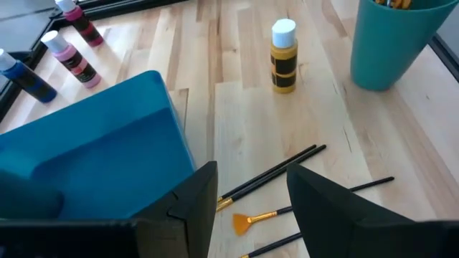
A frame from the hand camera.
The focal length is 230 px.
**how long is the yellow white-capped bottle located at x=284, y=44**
Around 99 millimeters long.

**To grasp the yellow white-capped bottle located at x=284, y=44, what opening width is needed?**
Approximately 30 millimeters.

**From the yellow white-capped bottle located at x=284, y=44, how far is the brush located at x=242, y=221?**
About 206 millimeters.

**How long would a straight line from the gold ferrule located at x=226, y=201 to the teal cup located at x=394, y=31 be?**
Just about 250 millimeters.

